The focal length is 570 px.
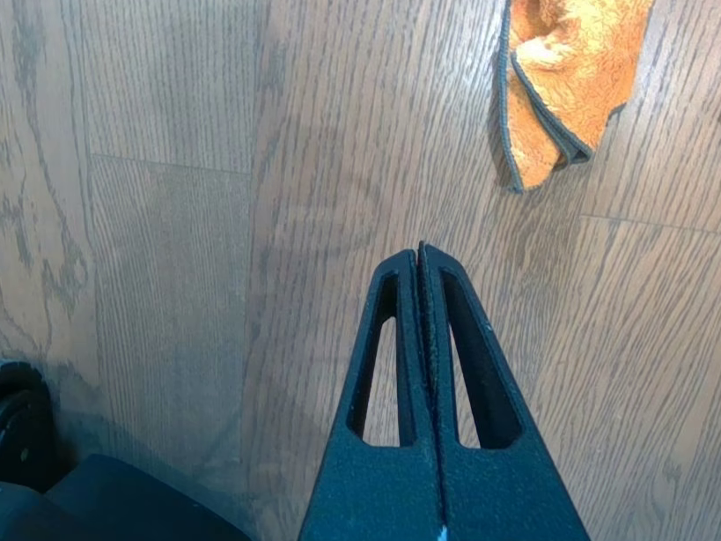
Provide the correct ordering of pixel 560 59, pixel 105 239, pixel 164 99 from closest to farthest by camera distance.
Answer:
pixel 560 59 → pixel 164 99 → pixel 105 239

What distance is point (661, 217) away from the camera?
42.4cm

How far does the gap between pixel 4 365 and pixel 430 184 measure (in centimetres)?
36.4

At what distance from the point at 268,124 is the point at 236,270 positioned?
0.118 meters

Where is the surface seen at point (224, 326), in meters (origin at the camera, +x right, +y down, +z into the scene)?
(-0.115, 0.047, 0.476)

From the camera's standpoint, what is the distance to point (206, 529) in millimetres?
477

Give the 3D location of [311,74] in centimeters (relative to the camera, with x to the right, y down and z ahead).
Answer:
(-3.5, -13.9, 40.6)

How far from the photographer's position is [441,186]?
1.397ft

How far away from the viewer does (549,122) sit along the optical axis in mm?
363

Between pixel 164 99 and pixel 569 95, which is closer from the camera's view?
pixel 569 95

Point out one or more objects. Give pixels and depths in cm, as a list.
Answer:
- cloth [568,66]: 33.9 cm

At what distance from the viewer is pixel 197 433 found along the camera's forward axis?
20.25 inches

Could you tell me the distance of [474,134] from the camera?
0.412m

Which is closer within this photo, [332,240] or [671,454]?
[332,240]

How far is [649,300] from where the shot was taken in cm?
44.7

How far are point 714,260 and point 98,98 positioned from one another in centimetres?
48.2

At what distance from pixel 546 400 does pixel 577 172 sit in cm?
19.5

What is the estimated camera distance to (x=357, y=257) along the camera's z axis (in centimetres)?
44.8
